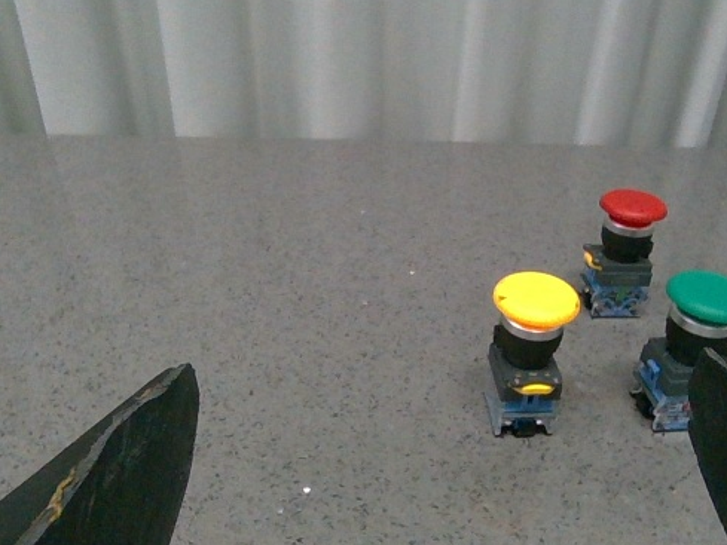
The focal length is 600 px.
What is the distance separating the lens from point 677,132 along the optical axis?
67.0 centimetres

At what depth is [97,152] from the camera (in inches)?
25.60

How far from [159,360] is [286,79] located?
0.424 m

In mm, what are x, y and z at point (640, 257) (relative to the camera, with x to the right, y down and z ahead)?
(171, -9, 361)

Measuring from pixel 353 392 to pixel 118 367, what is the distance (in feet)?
0.446

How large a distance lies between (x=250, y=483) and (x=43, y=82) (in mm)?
588

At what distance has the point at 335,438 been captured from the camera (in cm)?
29.6

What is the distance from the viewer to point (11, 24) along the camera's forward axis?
2.173 ft

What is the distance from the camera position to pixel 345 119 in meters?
0.681

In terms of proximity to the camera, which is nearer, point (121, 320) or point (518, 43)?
point (121, 320)

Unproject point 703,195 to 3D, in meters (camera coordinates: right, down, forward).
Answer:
(0.324, -0.073, 0.551)

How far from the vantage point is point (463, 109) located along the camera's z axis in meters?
0.664

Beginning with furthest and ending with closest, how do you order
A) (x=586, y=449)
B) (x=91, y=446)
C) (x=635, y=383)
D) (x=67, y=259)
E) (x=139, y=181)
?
(x=139, y=181)
(x=67, y=259)
(x=635, y=383)
(x=586, y=449)
(x=91, y=446)

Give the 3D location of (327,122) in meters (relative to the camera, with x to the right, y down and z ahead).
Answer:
(-0.041, -0.173, 0.680)

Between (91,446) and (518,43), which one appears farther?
(518,43)

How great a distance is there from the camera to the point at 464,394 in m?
0.323

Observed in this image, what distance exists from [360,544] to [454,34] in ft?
1.766

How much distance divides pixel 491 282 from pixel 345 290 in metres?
0.103

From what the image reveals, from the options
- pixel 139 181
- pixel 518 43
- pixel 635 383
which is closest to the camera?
pixel 635 383

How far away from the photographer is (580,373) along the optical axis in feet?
1.103

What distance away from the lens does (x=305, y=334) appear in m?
0.367

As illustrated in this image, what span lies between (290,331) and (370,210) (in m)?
0.184

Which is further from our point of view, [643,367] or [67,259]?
[67,259]
